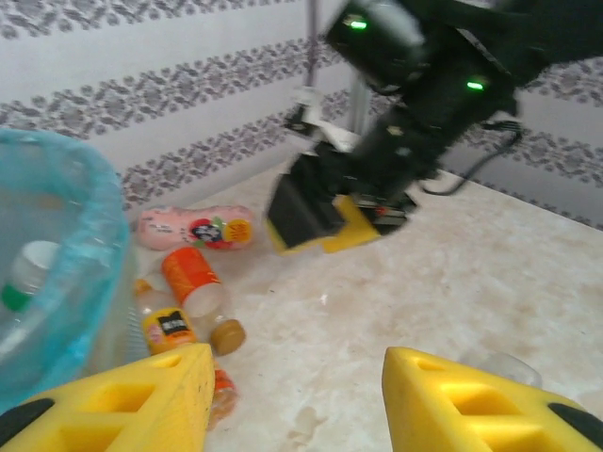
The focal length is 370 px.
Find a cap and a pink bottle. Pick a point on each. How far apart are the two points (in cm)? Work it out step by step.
Cap: pixel (227, 338), depth: about 41.6 cm
Pink bottle: pixel (219, 226), depth: about 54.5 cm
Difference in the image plane: about 13.2 cm
Depth difference = 54.5 - 41.6 = 12.9 cm
Total distance = sqrt(difference in the image plane^2 + depth difference^2) = sqrt(13.2^2 + 12.9^2) = 18.5 cm
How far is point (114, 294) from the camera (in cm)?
17.2
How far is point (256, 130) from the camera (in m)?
0.747
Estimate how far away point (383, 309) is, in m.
0.492
